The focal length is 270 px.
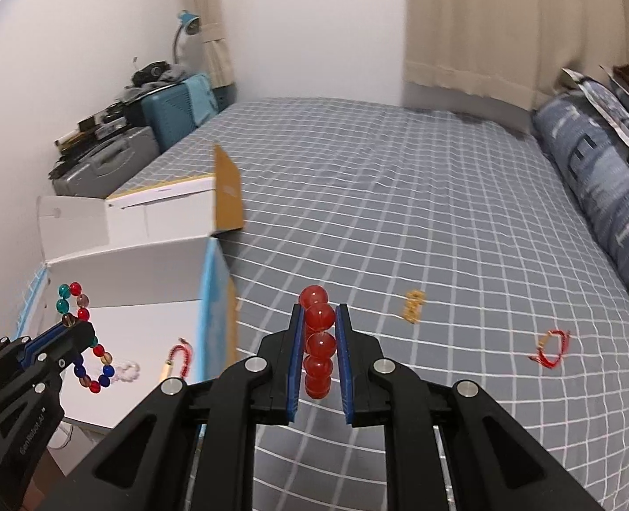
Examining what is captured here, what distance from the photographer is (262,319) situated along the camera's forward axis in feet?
1.200

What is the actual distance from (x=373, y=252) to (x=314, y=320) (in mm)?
356

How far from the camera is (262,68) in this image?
41.71 inches

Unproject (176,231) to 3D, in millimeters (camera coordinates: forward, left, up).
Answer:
(521, 292, 49)

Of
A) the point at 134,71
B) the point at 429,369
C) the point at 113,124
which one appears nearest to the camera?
the point at 429,369

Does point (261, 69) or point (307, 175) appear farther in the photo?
point (261, 69)

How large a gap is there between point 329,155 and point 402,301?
54.4 cm

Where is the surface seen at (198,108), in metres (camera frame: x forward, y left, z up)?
(1.026, 0.538, 0.664)

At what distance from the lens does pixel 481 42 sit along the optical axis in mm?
585

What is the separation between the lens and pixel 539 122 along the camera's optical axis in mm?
691

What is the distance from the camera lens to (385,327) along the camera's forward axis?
1.127ft

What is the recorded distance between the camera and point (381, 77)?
931 millimetres

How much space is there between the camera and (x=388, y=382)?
0.069 meters

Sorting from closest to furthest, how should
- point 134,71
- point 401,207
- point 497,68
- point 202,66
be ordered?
point 401,207, point 497,68, point 134,71, point 202,66

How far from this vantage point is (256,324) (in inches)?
14.13

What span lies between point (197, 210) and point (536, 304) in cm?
66.3

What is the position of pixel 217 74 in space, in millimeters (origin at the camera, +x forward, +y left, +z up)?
(1004, 465, 842)

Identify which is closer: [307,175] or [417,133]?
[307,175]

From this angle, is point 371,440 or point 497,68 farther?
point 497,68

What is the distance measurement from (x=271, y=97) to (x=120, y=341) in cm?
123.2

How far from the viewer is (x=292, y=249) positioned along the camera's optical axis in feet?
1.549

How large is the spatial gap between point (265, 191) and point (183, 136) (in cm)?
70.0

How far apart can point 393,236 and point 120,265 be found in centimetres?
46.1
